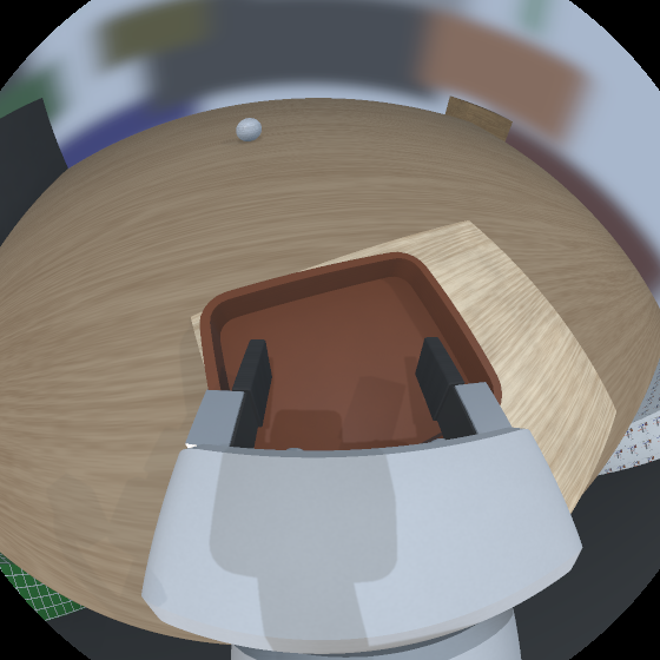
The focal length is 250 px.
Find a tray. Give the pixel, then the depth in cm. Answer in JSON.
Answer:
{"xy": [342, 351], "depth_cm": 13.8}

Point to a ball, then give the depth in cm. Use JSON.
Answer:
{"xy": [249, 130], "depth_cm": 29.7}

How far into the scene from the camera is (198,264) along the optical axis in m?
0.174

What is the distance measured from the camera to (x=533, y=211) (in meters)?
0.286

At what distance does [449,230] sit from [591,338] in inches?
7.67

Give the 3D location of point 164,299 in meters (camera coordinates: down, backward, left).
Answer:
(-0.022, -0.155, 0.119)

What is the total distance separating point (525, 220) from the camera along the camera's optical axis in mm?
259

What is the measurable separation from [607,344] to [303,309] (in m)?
0.332

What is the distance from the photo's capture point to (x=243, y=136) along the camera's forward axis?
305 mm

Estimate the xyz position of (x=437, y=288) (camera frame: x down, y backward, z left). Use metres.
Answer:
(-0.025, -0.143, -0.065)

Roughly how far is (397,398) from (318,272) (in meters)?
0.082

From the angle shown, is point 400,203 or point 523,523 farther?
point 400,203

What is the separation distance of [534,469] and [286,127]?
55.1cm

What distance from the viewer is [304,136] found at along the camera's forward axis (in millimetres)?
342

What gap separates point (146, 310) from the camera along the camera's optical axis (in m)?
0.150

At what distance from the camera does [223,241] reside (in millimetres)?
188

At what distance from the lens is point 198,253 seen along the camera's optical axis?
0.589 ft

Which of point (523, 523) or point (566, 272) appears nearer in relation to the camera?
point (523, 523)
